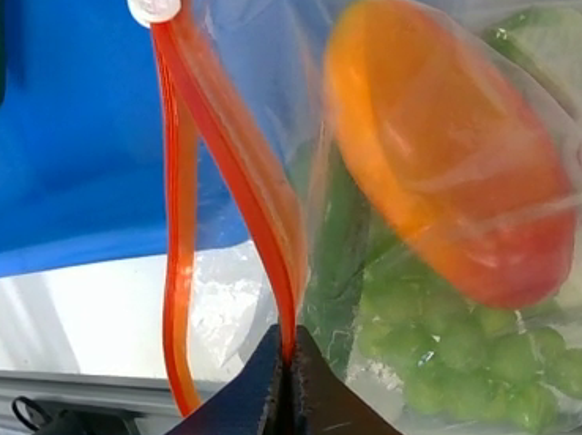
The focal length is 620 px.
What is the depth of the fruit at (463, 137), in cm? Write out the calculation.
True size ~ 6.0 cm
Endpoints: (379, 212), (517, 91)
Size in the image = sqrt((517 - 379)**2 + (212 - 91)**2) = 184 px
Depth = focal length * true size / size in the image = 620 * 6.0 / 184 = 20.2 cm
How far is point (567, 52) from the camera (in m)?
0.216
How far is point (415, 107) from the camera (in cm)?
19.9
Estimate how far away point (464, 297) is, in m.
0.216
